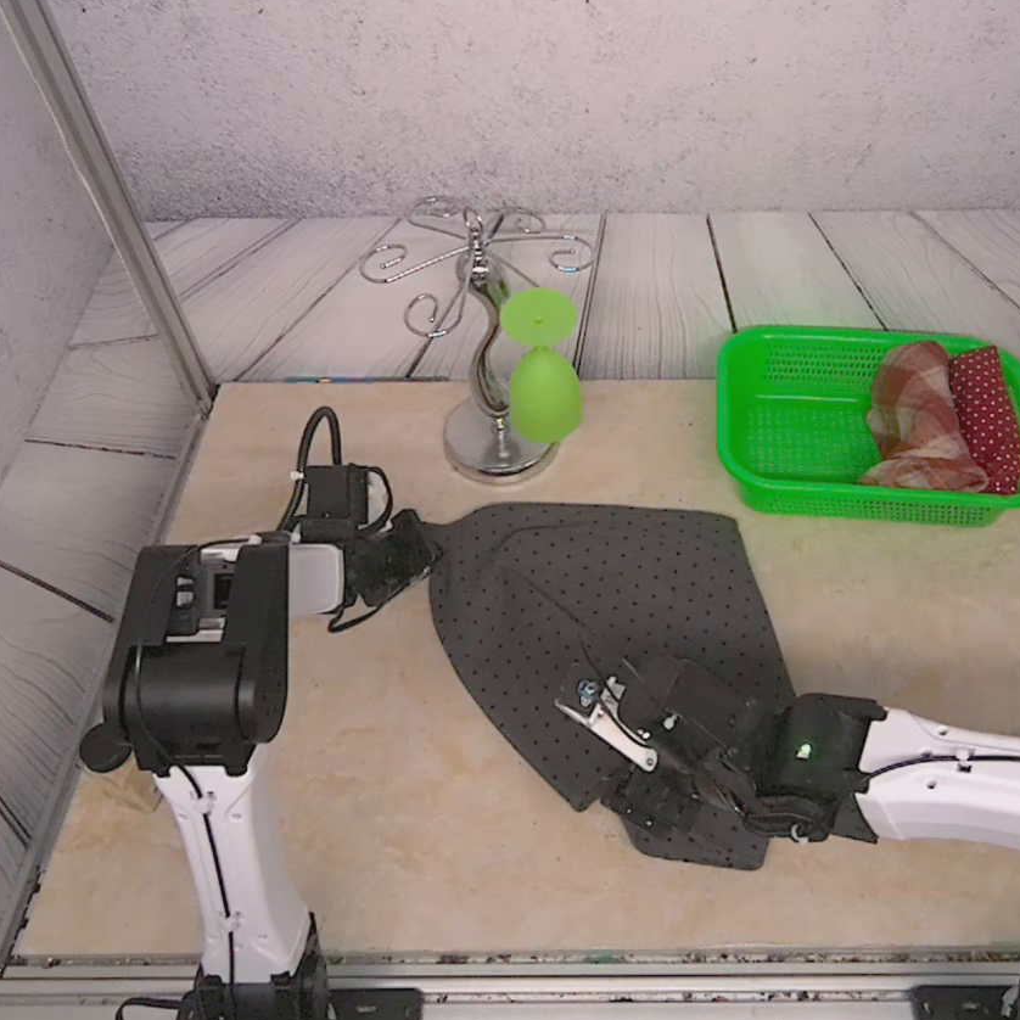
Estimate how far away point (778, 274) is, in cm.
115.1
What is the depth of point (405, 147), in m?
1.02
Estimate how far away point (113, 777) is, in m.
0.81
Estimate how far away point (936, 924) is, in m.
0.81
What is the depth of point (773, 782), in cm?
57.2
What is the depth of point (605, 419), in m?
1.22
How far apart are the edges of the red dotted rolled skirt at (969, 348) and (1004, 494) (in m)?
0.21
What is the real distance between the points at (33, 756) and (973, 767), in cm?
86.3
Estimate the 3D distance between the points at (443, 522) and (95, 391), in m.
0.41
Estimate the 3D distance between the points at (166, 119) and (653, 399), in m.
0.66
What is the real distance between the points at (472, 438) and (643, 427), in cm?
22.0
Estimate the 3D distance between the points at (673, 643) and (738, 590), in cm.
9.3
